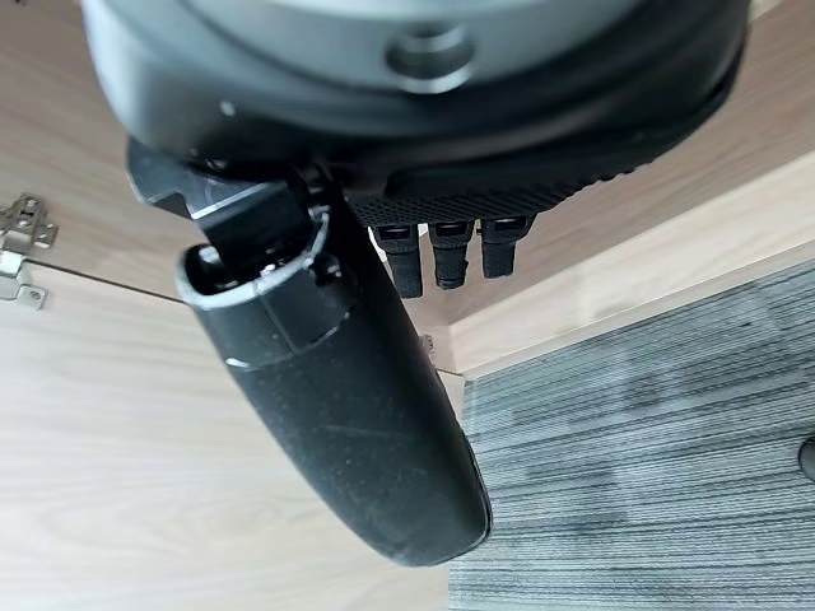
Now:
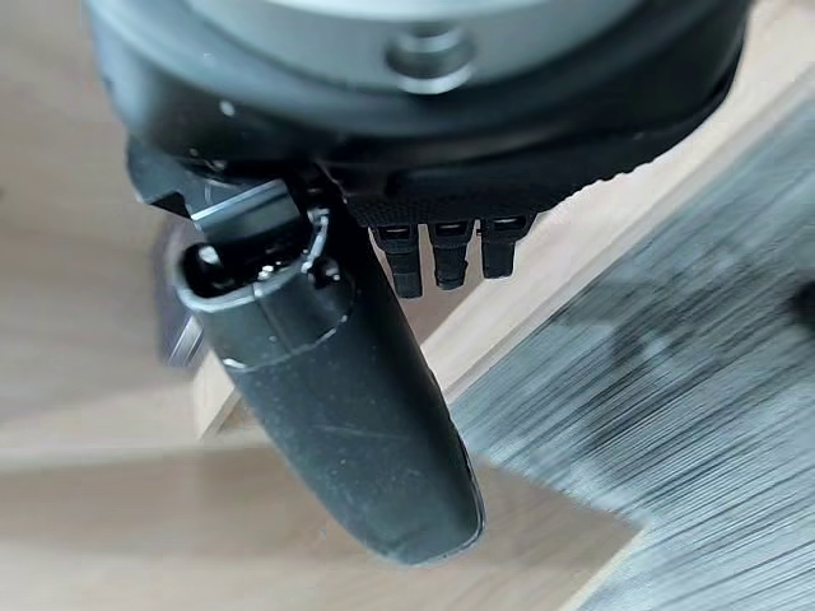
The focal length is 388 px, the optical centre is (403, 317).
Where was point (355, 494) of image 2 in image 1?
on the gripper
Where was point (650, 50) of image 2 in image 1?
on the gripper
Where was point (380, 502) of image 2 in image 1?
on the gripper
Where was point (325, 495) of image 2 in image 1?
on the gripper
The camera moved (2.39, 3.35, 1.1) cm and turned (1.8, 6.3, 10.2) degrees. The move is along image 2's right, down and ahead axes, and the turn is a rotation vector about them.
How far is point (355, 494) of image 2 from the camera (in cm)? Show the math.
In image 1: it moves with the camera, so can't triangulate
Depth ≈ 7.4 cm
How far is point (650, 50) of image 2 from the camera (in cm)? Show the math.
In image 1: it moves with the camera, so can't triangulate
Depth ≈ 4.5 cm
